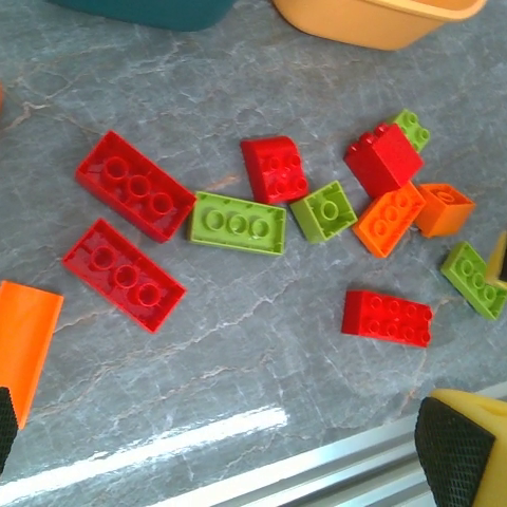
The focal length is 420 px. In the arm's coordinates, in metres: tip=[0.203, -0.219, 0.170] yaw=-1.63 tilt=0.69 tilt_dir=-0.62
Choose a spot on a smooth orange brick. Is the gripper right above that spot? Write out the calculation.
Smooth orange brick: at (13, 343)
Spot straight below the gripper: (108, 345)
Error right in the picture ≈ -0.050 m
Error up in the picture ≈ 0.005 m
Picture right, in the arm's axes = (cos(yaw), sin(yaw)) = (cos(-1.63), sin(-1.63)) = (-0.059, -0.998)
Picture up, in the arm's axes = (-sin(yaw), cos(yaw)) = (0.998, -0.059)
Move = error right * picture right + error up * picture up = -0.050 * (-0.059, -0.998) + 0.005 * (0.998, -0.059) = (0.008, 0.050) m
Goal = tip + move = (0.203, -0.219) + (0.008, 0.050) = (0.211, -0.169) m
Length of the move = sqrt(0.008^2 + 0.050^2) = 0.051 m
Lined up (within 0.02 m)? 0.051 >= 0.02, so no
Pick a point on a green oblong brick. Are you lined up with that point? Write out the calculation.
Green oblong brick: at (237, 223)
Spot straight below the gripper: (108, 345)
Error right in the picture ≈ 0.079 m
Error up in the picture ≈ 0.075 m
Picture right, in the arm's axes = (cos(yaw), sin(yaw)) = (cos(-1.63), sin(-1.63)) = (-0.059, -0.998)
Picture up, in the arm's axes = (-sin(yaw), cos(yaw)) = (0.998, -0.059)
Move = error right * picture right + error up * picture up = 0.079 * (-0.059, -0.998) + 0.075 * (0.998, -0.059) = (0.070, -0.083) m
Goal = tip + move = (0.203, -0.219) + (0.070, -0.083) = (0.273, -0.302) m
Length of the move = sqrt(0.070^2 + (-0.083)^2) = 0.109 m
Lined up (within 0.02 m)? 0.109 >= 0.02, so no
